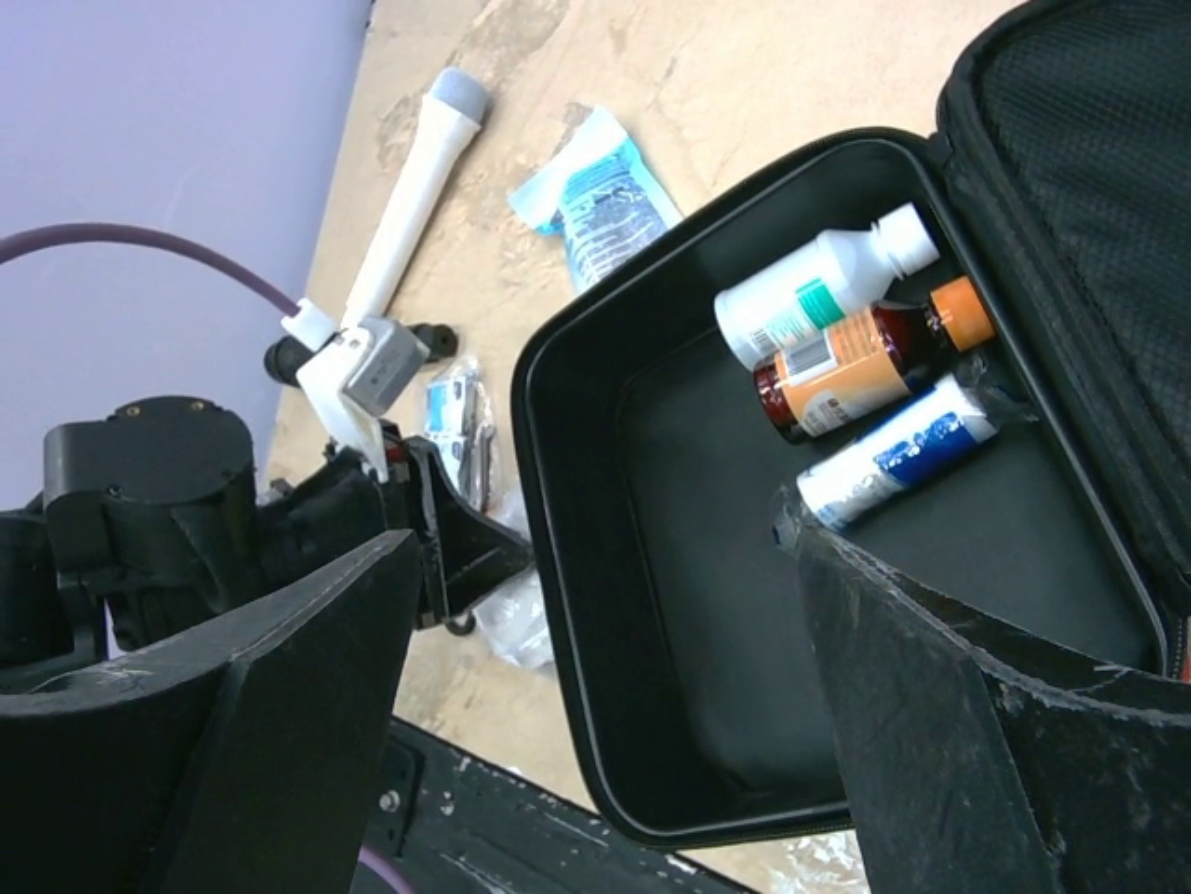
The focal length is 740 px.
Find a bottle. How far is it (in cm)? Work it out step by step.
Pixel: (842, 270)
Edges: (724, 334), (924, 226)
Size in the image = sqrt((924 - 724)^2 + (334 - 226)^2) = 227 px
Real size ≈ 9.8 cm
Depth = focal length * real size / size in the image = 740 * 9.8 / 227 = 31.9 cm
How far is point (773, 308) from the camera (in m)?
0.34
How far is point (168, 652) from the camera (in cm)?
8.5
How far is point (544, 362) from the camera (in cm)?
38.9
